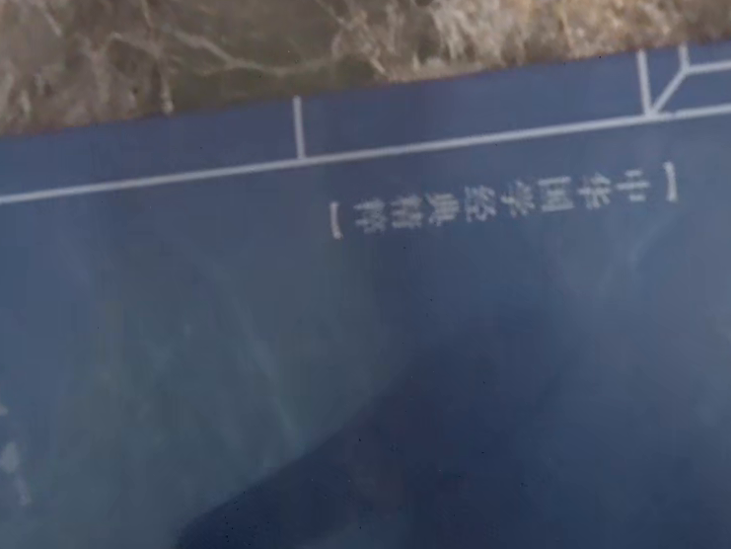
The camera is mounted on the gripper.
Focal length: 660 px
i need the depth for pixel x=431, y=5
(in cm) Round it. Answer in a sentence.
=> Its depth is about 10cm.
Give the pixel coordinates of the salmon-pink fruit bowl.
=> I don't see the salmon-pink fruit bowl anywhere in the frame.
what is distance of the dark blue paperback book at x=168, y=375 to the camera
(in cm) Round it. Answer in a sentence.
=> The depth is 11cm.
